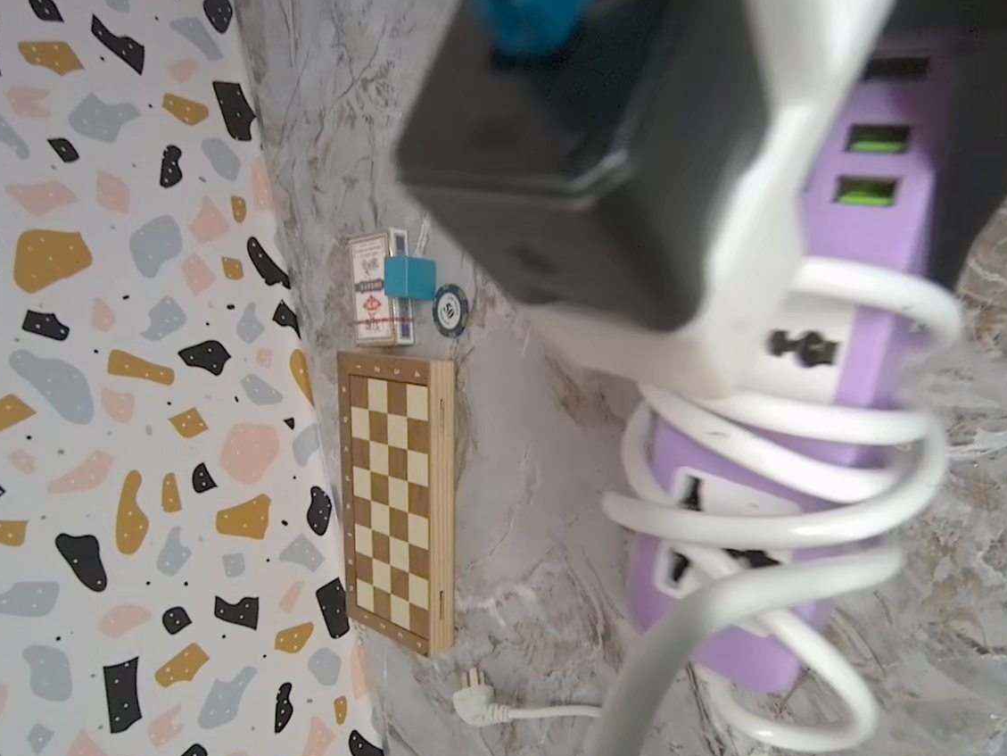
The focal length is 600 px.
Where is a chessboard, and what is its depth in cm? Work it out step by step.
Pixel: (397, 393)
Opposite edges: (395, 357), (398, 642)
Span in the image = √((398 - 395)² + (642 - 357)²) = 285 px
Physical span ≈ 23.5 cm
Distance = focal length × physical span / span in the image = 600 × 23.5 / 285 = 49.5 cm
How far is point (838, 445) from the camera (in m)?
0.132
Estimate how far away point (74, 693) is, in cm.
46.2
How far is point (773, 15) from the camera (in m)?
0.066
